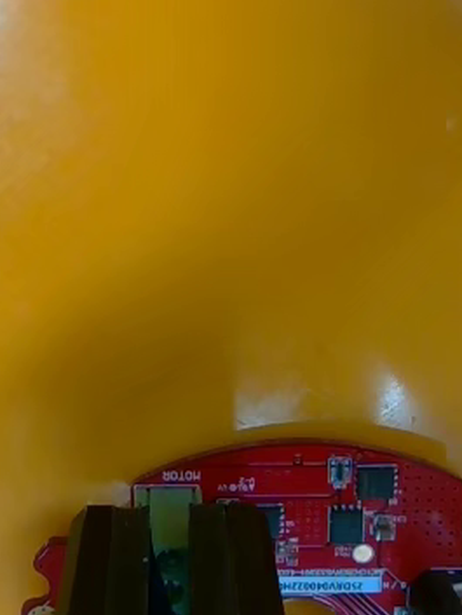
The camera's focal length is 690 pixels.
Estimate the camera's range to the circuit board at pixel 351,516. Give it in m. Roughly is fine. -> It's 0.12m away.
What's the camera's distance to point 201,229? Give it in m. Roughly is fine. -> Somewhere near 0.09m.
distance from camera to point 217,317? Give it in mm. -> It's 100mm away.
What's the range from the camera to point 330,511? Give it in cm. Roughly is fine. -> That's 12cm.
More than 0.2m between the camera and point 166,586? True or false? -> false
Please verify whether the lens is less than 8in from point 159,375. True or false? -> true
